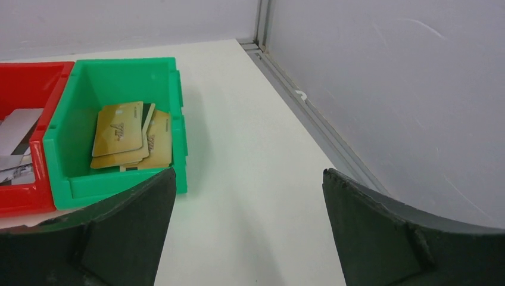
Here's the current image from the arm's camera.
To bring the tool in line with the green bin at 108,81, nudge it left.
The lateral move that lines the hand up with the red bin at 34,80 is 0.266 metres to the left.
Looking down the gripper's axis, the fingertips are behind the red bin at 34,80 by 0.177 metres.
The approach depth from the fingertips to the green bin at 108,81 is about 0.192 metres.
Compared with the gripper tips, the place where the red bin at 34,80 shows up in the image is higher.
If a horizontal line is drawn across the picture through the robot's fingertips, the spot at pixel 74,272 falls below it.
